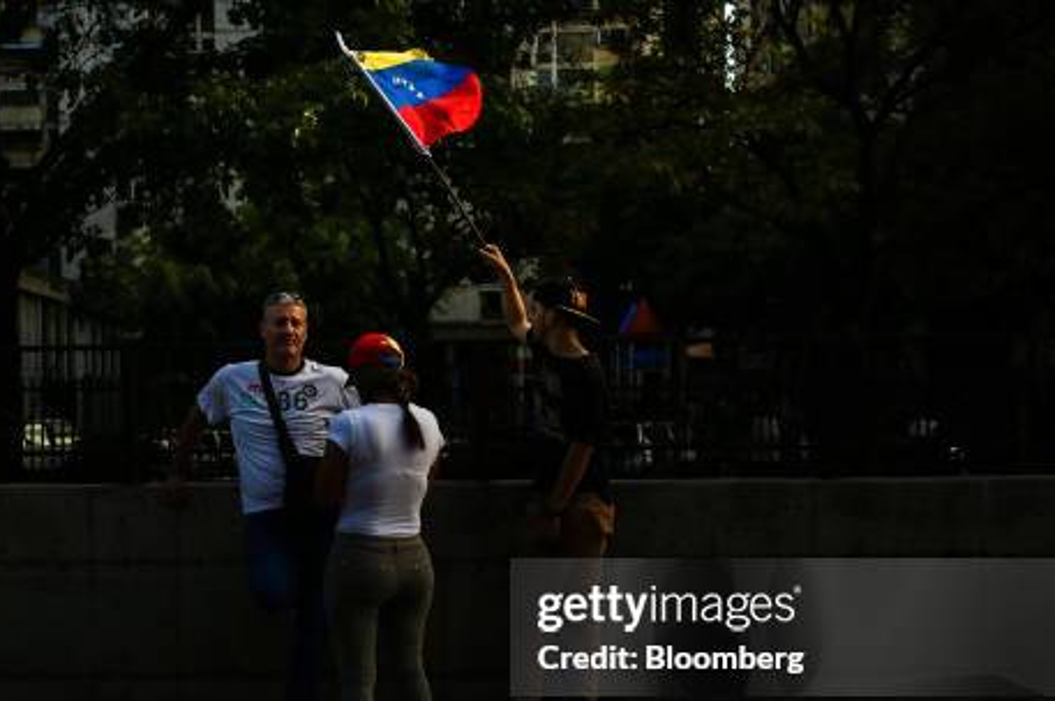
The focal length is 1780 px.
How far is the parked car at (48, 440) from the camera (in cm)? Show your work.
Edge pixels: (22, 439), (80, 439)
True size ≈ 28.4 cm
Size in the image = 80 − 22 = 58 px
Distance from the camera = focal length × true size ÷ size in the image = 1780 × 28.4 ÷ 58 = 871.6 cm
